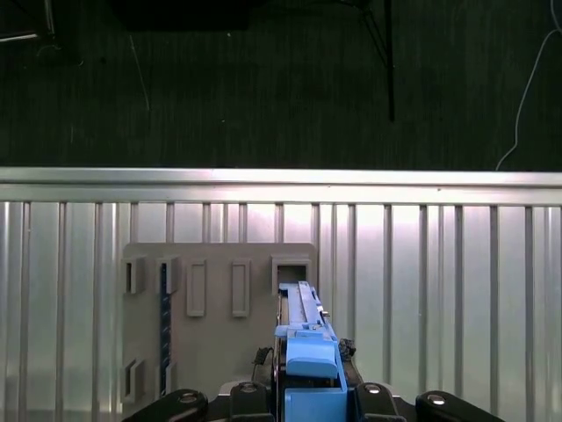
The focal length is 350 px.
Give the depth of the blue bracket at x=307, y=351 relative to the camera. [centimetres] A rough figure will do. Around 13 centimetres.
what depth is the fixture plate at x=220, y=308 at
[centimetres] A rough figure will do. Around 36 centimetres.
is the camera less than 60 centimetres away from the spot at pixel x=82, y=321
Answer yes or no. Yes.
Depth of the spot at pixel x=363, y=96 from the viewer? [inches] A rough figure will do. Around 46 inches.
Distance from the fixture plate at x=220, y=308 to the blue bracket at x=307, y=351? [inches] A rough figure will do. Around 10 inches.
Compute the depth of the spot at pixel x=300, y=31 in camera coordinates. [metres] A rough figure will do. Around 1.16 metres.
